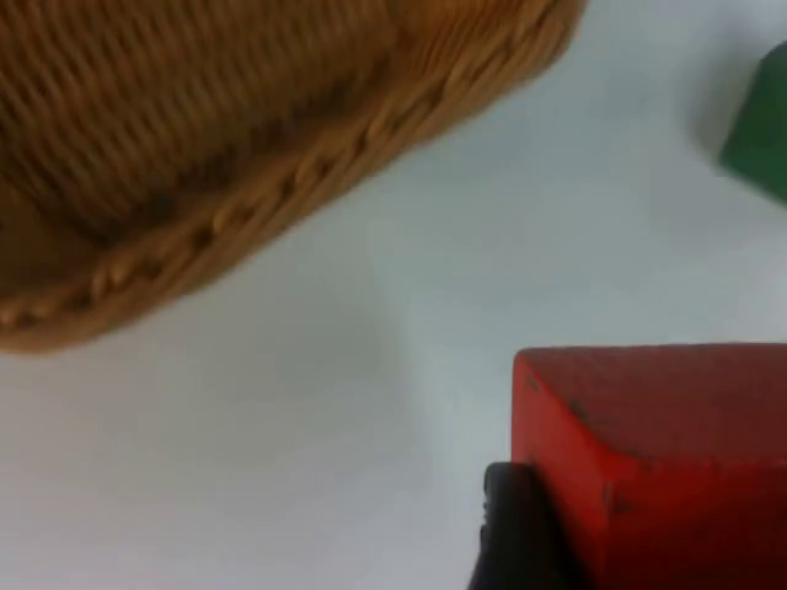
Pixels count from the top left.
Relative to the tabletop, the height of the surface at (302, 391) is 0 centimeters.
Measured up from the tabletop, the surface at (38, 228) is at 2 centimeters.
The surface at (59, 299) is 7 centimeters above the tabletop.
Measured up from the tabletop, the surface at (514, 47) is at 7 centimeters.
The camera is 25 centimeters above the tabletop.
